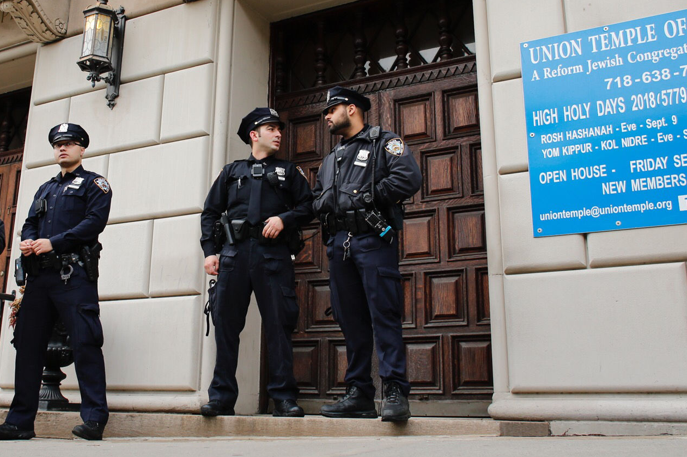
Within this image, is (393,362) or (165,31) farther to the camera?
(165,31)

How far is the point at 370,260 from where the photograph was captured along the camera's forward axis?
16.5 ft

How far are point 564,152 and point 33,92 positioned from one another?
533cm

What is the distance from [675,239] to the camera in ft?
16.4

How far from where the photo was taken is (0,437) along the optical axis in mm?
4903

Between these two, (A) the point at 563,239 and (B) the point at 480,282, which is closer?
(A) the point at 563,239

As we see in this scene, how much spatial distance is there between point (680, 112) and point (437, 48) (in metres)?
2.31

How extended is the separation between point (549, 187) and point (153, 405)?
347cm

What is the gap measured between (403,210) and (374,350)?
1.38 metres

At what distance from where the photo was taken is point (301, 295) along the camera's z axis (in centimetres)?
694

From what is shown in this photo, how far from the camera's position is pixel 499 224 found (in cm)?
553

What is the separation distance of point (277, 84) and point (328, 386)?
9.41ft

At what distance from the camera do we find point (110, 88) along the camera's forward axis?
23.8 feet

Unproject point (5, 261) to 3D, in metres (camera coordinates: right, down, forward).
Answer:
(-3.59, 0.37, 8.19)

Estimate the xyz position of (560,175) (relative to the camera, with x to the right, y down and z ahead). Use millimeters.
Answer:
(1410, -353, 5378)

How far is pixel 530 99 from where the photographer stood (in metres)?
5.57

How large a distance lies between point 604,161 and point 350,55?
2.86m

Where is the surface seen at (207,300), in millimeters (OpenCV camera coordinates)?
(-1020, 540, 5948)

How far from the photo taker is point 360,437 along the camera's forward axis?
4.59 meters

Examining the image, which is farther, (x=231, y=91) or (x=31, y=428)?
(x=231, y=91)

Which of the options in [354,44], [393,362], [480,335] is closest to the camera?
[393,362]

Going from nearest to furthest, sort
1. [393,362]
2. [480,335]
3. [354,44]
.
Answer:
[393,362] < [480,335] < [354,44]

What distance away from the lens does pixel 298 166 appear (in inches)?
287
